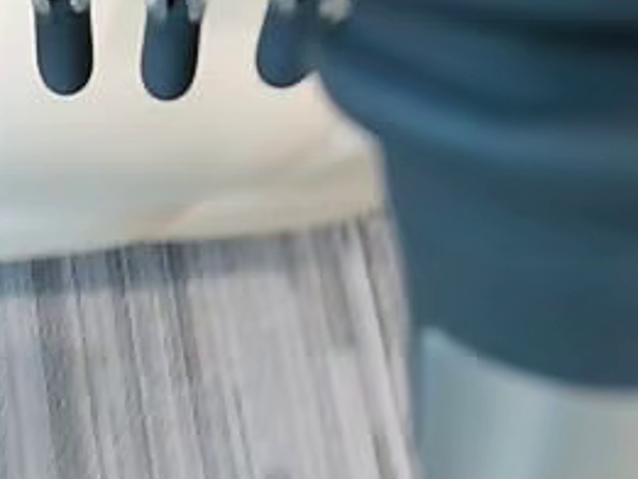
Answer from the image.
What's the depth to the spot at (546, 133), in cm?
The camera is 5.4cm from the spot at (546, 133).
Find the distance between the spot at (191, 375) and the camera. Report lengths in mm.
The spot at (191, 375) sits about 706mm away.
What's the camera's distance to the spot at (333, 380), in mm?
Depth: 794mm.
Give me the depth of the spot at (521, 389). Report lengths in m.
That's 0.066m.
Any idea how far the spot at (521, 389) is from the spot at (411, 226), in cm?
~1.6cm
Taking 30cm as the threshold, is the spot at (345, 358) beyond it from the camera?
Yep
